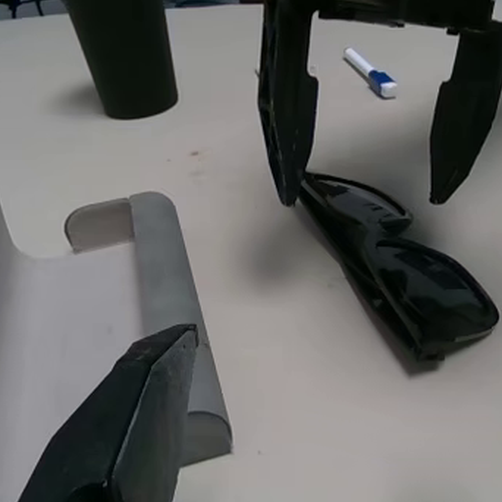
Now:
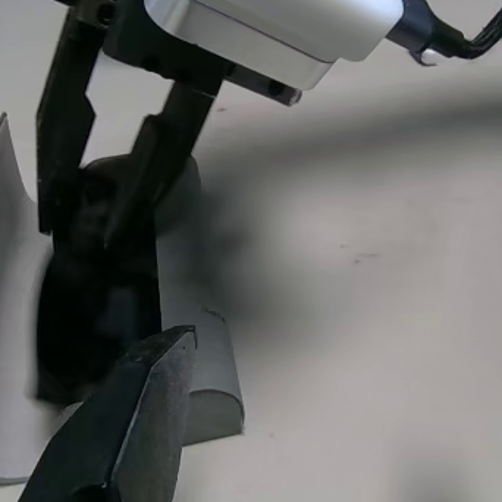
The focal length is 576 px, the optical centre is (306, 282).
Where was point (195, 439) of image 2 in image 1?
[187, 461]
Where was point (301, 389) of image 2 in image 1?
[284, 407]
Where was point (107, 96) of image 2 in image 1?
[85, 148]
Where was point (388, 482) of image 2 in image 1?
[369, 485]
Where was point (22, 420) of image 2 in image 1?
[22, 457]
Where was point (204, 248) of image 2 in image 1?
[185, 283]
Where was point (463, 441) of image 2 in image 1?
[436, 442]
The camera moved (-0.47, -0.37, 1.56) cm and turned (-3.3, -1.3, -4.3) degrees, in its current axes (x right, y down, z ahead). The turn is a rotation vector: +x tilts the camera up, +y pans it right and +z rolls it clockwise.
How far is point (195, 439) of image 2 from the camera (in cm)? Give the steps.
In image 1: (187, 461)
Lens distortion: small
Corrected for the turn = (187, 461) rotated by (3.3, 1.3, 4.3) degrees = (191, 416)
Shift in y = 416 - 439 = -23 px
Pixels from centre = 416 - 282 = 134 px
Depth = (focal length × move down - pixels from centre × move ahead) / shift = (576 × (-0.37) - 134 × 1.56) / (-23) = (-213.12 - 209.04) / (-23) = -422.16 / (-23) = 18.4 cm
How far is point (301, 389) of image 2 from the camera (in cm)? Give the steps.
In image 1: (284, 407)
Lens distortion: small
Corrected for the turn = (284, 407) rotated by (3.3, 1.3, 4.3) degrees = (289, 371)
Shift in y = 371 - 389 = -18 px
Pixels from centre = 371 - 282 = 89 px
Depth = (focal length × move down - pixels from centre × move ahead) / shift = (576 × (-0.37) - 89 × 1.56) / (-18) = (-213.12 - 138.84) / (-18) = -351.96 / (-18) = 19.6 cm
